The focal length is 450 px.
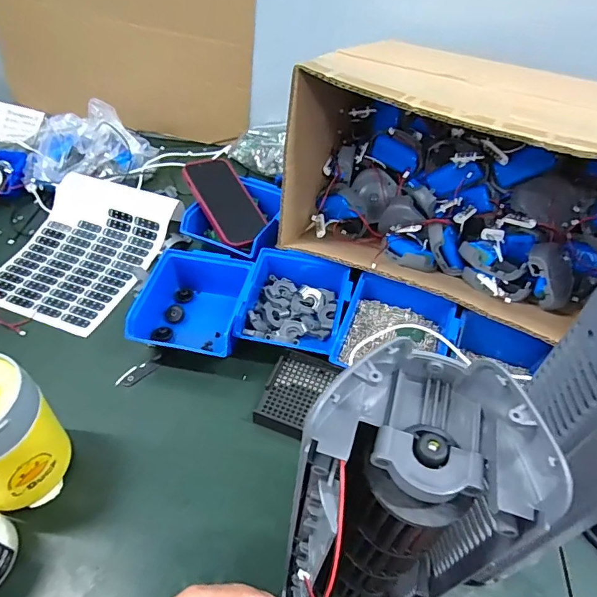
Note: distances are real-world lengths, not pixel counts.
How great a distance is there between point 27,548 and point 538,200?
654 mm

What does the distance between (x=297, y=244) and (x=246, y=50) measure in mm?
418

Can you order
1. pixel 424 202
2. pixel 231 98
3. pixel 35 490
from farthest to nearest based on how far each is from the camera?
pixel 231 98
pixel 424 202
pixel 35 490

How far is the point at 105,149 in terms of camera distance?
2.419ft

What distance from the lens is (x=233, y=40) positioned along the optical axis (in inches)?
30.22

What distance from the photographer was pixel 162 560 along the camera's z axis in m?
0.397

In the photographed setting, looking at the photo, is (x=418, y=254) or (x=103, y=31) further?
(x=103, y=31)

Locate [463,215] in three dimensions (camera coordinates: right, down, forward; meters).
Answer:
(0.209, -0.106, 0.576)

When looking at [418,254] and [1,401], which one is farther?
[418,254]

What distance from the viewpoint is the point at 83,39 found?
765 millimetres

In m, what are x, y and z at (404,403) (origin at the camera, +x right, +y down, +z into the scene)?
(0.044, 0.043, 0.186)

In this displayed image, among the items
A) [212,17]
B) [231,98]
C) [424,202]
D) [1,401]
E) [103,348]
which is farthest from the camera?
[231,98]

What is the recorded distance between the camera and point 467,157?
1.837 ft

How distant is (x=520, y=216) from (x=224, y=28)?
565mm

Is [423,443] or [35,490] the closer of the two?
[423,443]

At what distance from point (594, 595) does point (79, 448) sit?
0.493 m

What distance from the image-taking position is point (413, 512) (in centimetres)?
16.8

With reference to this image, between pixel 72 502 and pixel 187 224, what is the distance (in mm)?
367

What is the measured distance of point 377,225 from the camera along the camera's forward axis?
634 mm

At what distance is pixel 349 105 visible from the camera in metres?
0.614

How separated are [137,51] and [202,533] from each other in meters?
0.775

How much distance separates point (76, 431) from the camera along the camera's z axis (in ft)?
1.523

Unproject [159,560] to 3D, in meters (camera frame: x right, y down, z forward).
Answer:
(-0.123, 0.232, 0.397)
